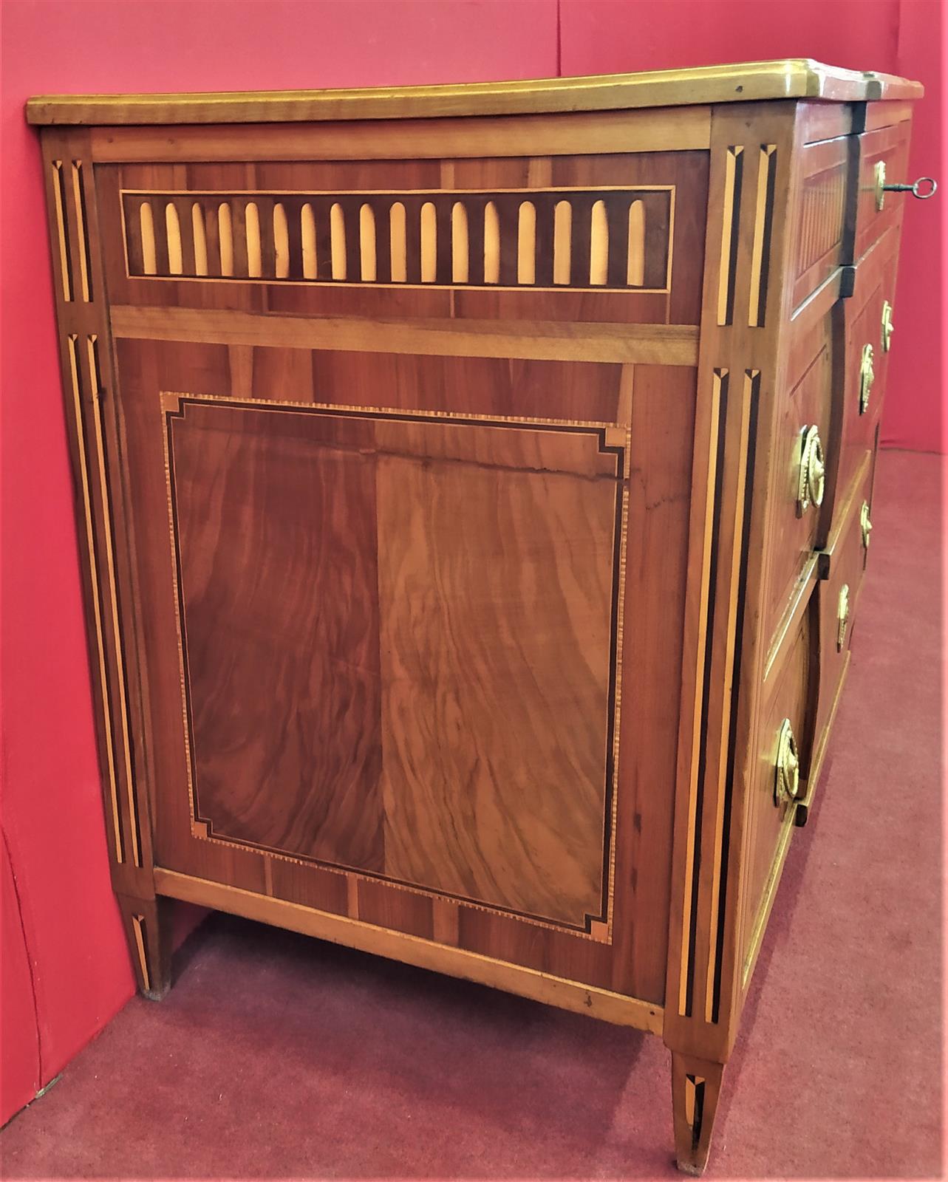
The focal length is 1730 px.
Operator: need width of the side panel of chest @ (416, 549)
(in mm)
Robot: The real width of the side panel of chest @ (416, 549) is roughly 461 mm.
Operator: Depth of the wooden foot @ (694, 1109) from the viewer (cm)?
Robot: Seen from the camera, the wooden foot @ (694, 1109) lies at a depth of 149.8 cm.
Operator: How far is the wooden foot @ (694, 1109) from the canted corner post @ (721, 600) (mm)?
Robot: Straight-line distance, the wooden foot @ (694, 1109) to the canted corner post @ (721, 600): 464 mm.
